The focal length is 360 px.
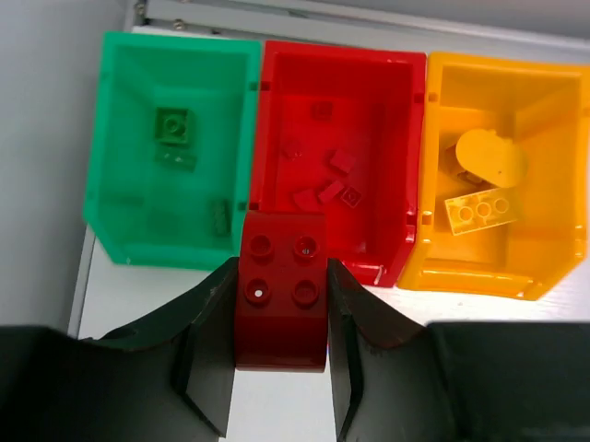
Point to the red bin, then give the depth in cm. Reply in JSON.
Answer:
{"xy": [337, 53], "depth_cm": 25.9}

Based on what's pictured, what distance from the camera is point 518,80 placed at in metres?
0.264

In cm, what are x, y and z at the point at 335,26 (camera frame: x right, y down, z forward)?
(3.8, -20.2, 36.1)

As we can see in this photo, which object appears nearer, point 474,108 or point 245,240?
point 245,240

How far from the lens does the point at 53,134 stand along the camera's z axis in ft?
1.149

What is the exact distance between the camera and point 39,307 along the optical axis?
0.370 meters

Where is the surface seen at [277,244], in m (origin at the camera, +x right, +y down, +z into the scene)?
(-0.007, 0.007, 0.129)

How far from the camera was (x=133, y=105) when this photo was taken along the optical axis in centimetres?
29.7

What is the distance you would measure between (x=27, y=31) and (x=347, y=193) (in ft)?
1.013

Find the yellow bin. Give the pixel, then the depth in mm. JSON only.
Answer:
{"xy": [501, 276], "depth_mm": 284}

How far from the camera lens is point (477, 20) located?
35.6 centimetres

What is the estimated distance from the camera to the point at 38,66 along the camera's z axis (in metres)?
0.321

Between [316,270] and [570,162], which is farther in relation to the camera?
[570,162]

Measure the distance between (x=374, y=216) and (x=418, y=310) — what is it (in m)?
0.096

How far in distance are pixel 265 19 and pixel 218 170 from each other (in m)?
0.165

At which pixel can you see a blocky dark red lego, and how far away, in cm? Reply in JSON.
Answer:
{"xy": [282, 285], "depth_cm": 12.3}

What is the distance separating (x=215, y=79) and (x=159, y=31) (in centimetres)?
9.8

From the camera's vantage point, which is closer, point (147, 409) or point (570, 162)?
point (147, 409)

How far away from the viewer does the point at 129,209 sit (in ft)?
1.007

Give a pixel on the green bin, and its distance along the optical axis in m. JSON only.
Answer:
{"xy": [100, 183], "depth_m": 0.264}

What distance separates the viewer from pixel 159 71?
0.304 m
